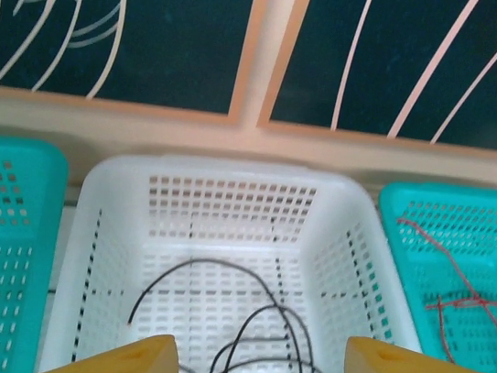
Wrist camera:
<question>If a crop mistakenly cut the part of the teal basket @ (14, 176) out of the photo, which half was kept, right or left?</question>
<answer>Right.</answer>
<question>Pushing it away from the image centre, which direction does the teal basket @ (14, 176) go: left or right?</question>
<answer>Left.</answer>
